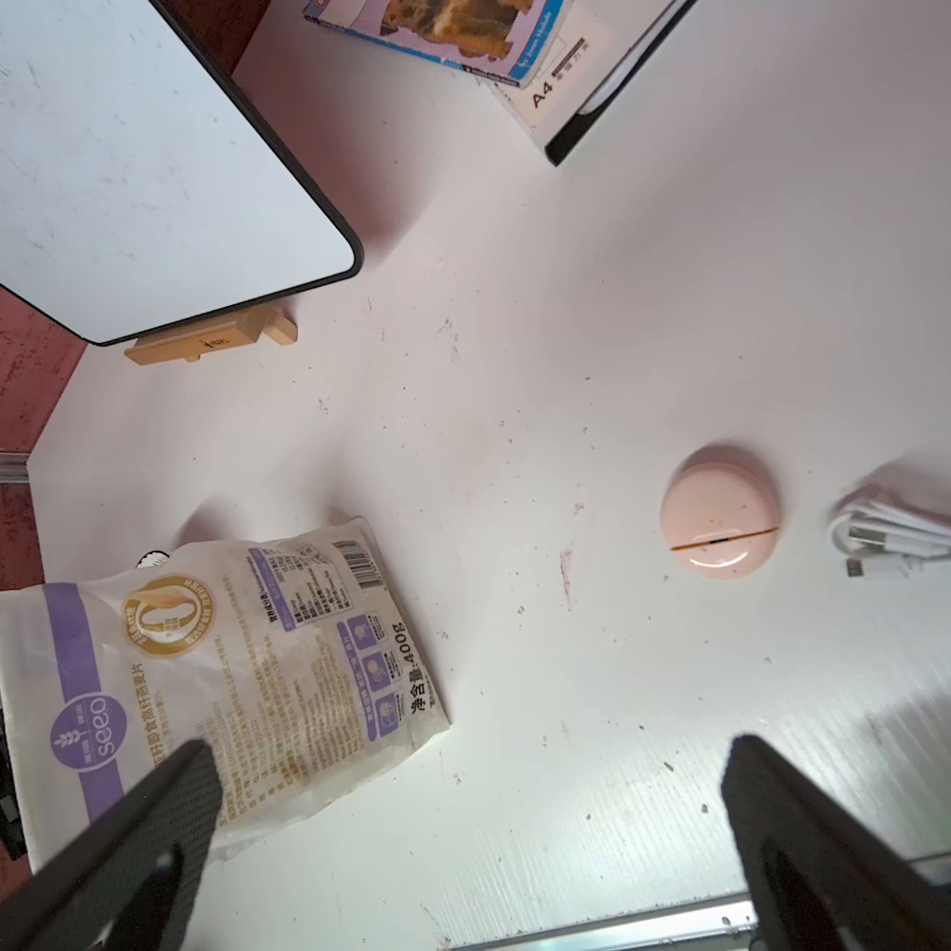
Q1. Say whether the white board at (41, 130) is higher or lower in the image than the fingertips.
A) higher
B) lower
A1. A

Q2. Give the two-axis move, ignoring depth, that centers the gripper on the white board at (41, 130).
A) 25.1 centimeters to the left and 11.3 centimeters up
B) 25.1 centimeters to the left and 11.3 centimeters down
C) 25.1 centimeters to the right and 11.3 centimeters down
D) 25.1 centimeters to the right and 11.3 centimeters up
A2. A

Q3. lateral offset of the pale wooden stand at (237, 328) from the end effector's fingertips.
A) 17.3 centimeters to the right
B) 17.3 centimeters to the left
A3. B

